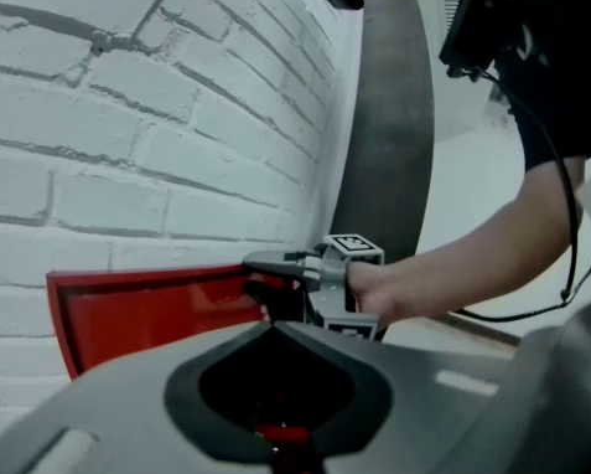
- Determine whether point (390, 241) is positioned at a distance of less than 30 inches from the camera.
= yes
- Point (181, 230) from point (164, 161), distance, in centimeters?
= 8.1
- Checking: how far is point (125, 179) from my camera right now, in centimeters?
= 12.9
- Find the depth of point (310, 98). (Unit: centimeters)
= 33.0
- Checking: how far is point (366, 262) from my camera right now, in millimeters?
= 243
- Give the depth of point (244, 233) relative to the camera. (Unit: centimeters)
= 28.1
